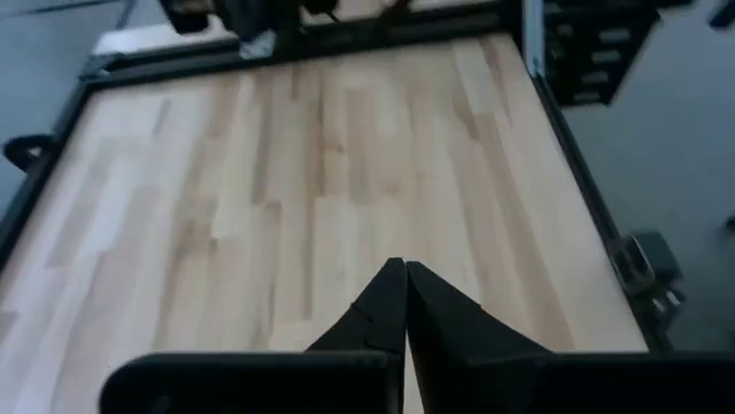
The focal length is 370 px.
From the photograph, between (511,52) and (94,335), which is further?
(511,52)

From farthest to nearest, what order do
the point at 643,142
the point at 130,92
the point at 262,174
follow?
the point at 643,142, the point at 130,92, the point at 262,174

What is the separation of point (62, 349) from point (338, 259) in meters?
0.32

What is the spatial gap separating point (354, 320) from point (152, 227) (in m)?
0.49

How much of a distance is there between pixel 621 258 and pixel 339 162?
0.34 metres

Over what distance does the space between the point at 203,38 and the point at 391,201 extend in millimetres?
485

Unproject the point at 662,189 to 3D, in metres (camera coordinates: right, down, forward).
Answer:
(1.046, -0.078, 1.321)

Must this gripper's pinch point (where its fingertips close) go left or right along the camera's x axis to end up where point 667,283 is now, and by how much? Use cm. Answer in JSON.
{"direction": "right", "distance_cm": 25.5}

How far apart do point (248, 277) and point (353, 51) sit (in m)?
0.41

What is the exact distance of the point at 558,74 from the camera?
690 millimetres

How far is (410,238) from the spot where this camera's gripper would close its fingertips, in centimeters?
32.0

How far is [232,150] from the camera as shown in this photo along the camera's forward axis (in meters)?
0.53

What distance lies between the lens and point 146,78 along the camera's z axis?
625 mm

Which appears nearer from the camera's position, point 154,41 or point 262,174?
point 262,174

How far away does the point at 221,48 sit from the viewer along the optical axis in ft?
2.06

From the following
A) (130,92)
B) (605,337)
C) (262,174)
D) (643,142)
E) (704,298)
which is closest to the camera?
(605,337)

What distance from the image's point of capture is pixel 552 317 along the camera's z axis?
14.36 inches

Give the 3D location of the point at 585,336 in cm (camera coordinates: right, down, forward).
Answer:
(20.5, 12.0, 35.3)

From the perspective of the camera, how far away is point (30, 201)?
1.668ft

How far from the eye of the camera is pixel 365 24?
0.62m

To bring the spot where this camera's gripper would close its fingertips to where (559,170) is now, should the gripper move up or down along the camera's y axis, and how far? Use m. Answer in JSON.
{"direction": "up", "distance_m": 0.068}

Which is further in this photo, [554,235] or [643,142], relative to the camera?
[643,142]

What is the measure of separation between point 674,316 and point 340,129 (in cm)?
43.1

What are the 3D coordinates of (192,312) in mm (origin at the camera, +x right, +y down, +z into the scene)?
(-197, 111, 407)

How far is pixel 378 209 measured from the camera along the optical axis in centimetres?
45.1

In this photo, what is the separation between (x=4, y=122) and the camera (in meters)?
1.95

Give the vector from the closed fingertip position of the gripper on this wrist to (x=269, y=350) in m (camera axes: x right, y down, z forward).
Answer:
(-0.114, 0.123, 0.268)
